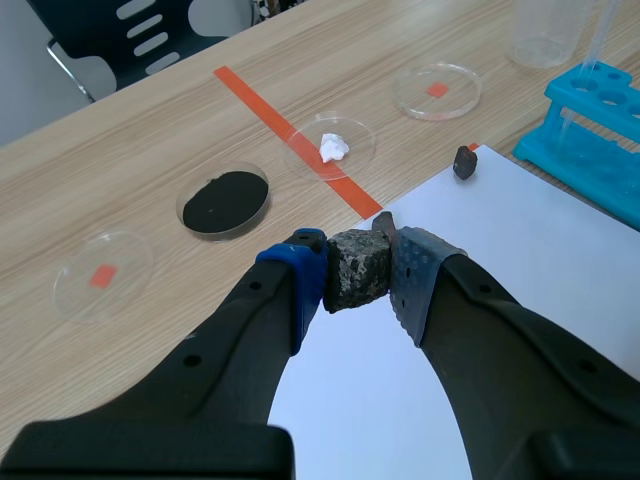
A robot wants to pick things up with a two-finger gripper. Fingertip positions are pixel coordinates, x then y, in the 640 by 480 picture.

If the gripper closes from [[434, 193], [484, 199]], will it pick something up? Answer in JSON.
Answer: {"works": false, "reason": "misses"}

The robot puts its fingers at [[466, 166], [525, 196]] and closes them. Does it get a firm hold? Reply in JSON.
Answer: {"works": false, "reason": "finger_hits_object"}

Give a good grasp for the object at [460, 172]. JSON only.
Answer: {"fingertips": [[441, 166], [488, 171]]}

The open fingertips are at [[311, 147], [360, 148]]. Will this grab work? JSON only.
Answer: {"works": true}

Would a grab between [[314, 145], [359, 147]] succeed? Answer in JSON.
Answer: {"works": true}

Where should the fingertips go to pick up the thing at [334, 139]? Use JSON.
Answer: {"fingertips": [[304, 154], [366, 150]]}

